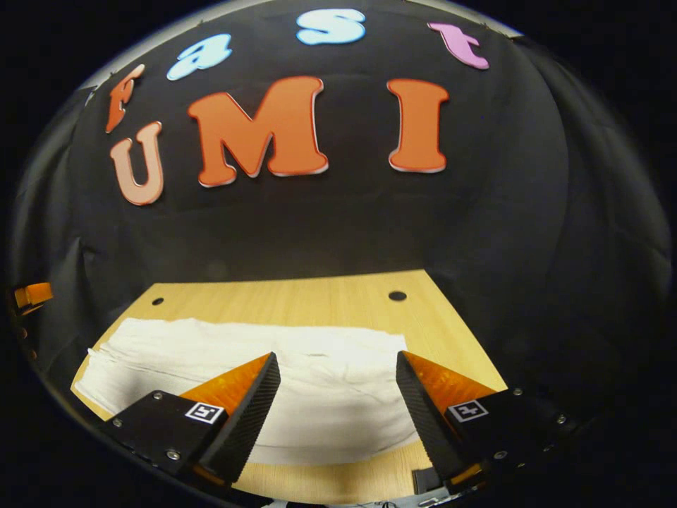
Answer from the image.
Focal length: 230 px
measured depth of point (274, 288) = 27.6 inches
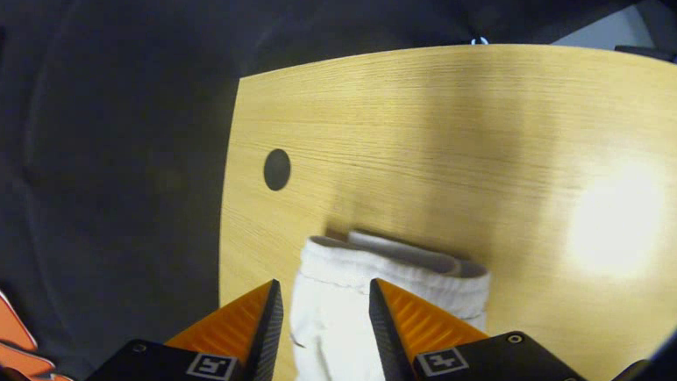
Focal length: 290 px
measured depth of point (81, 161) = 9.4 inches
